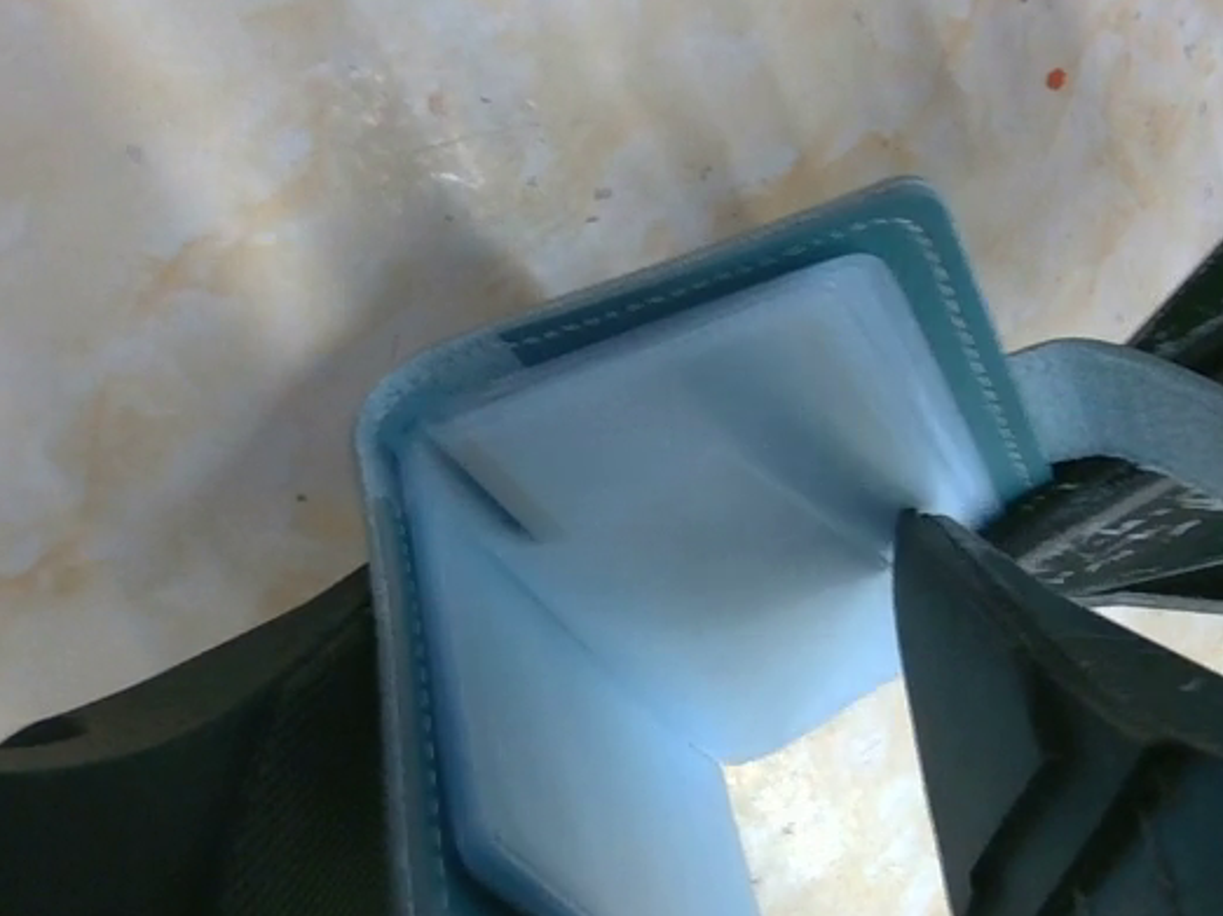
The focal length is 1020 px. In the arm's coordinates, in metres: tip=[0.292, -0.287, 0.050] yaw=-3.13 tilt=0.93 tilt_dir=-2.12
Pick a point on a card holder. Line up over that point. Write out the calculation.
Card holder: pixel (652, 458)
Spot straight below the gripper: (687, 541)
Offset right in the picture ≈ -0.008 m
Offset up in the picture ≈ 0.013 m
Picture right, in the arm's axes = (cos(yaw), sin(yaw)) = (cos(-3.13), sin(-3.13)) = (-1.000, -0.012)
Picture up, in the arm's axes = (-sin(yaw), cos(yaw)) = (0.012, -1.000)
Move = offset right × picture right + offset up × picture up = -0.008 × (-1.000, -0.012) + 0.013 × (0.012, -1.000) = (0.008, -0.013) m
Target = tip + move = (0.292, -0.287) + (0.008, -0.013) = (0.300, -0.300) m
Distance to move = √(0.008² + (-0.013)²) = 0.015 m
Already lined up (within 0.02 m)? 0.015 < 0.02, so yes
